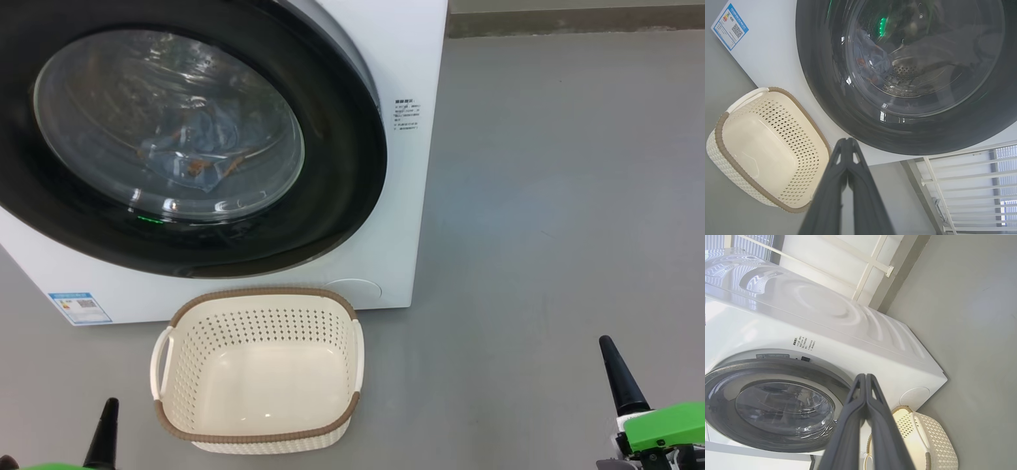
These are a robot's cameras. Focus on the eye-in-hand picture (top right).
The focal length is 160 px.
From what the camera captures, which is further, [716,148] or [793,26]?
[793,26]

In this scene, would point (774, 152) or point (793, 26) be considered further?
point (774, 152)

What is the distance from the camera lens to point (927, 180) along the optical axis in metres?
1.511

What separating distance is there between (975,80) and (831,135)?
390 mm

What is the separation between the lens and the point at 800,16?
0.936 ft

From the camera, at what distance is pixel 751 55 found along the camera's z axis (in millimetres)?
395

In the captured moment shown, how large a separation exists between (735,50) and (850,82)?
334 millimetres

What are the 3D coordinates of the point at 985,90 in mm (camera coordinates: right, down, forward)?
(235, -50, 307)

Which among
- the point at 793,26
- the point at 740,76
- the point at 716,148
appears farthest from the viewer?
the point at 740,76

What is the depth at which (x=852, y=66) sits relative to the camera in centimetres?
37.4

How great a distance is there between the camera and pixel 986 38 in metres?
0.276

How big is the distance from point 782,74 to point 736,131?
19.7cm

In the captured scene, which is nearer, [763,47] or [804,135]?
[763,47]

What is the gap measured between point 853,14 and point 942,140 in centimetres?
32.4

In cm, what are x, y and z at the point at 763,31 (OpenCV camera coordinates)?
(-22.8, -20.2, 34.9)

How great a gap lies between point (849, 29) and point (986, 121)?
0.330m

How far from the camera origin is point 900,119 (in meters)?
0.380

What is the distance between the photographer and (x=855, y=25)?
33.1cm

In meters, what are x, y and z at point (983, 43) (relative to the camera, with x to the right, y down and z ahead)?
(0.215, -0.131, 0.283)

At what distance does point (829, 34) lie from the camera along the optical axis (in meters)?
0.302

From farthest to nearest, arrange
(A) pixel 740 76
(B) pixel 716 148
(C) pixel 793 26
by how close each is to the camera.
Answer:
(A) pixel 740 76 > (C) pixel 793 26 > (B) pixel 716 148

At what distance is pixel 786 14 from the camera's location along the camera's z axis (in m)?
0.318

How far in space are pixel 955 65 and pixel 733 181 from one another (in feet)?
1.710
